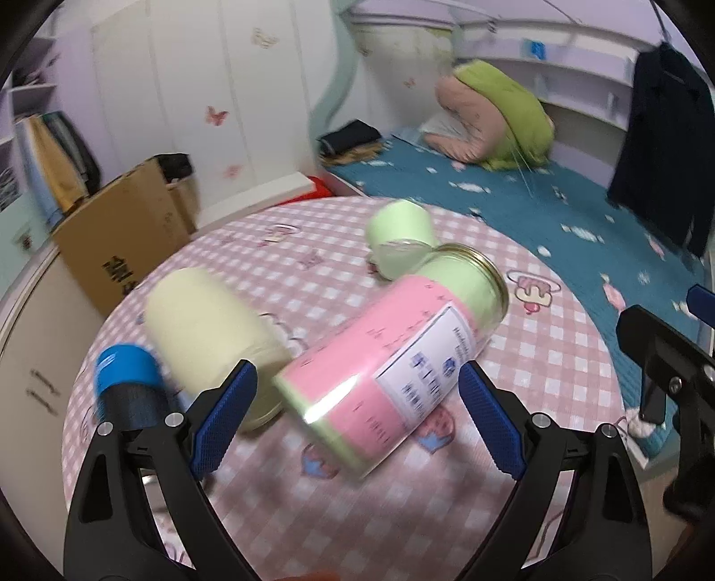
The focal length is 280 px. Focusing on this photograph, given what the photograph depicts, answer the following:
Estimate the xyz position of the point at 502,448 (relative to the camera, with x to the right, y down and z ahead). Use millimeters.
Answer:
(45, 50, 67)

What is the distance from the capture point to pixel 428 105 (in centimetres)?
155.7

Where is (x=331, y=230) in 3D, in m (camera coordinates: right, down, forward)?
(-0.031, -0.067, 0.317)

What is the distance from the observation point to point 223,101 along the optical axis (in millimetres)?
1073

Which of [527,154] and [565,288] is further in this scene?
[527,154]

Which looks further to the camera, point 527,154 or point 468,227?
point 527,154

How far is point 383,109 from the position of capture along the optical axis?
1473mm

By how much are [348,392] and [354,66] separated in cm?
173.3

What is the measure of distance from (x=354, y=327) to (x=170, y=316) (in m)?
0.113

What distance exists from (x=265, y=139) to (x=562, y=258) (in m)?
1.502

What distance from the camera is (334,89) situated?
1.264 m

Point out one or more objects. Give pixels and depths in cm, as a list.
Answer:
- cup [389,353]: 11.1 cm
- pale yellow cylinder [210,331]: 13.1 cm

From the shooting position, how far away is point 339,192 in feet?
4.389

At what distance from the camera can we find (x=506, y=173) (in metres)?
1.086

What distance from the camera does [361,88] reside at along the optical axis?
1335mm

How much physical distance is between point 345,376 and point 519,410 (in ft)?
0.219

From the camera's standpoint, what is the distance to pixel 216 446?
0.223 feet

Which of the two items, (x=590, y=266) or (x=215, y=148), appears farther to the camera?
(x=215, y=148)
